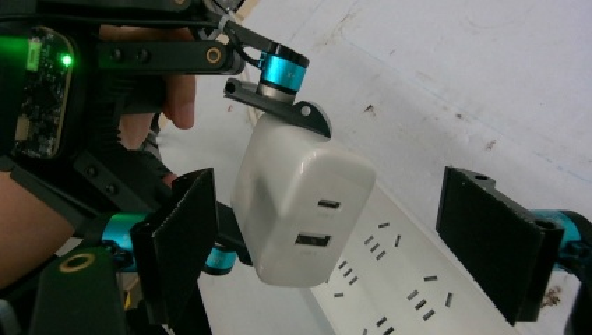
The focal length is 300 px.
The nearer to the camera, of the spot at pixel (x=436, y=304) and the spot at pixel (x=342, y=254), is the spot at pixel (x=436, y=304).
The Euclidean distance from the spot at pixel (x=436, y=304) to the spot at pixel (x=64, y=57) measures 19.6 cm.
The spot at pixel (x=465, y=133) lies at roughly 21.5 cm from the camera.
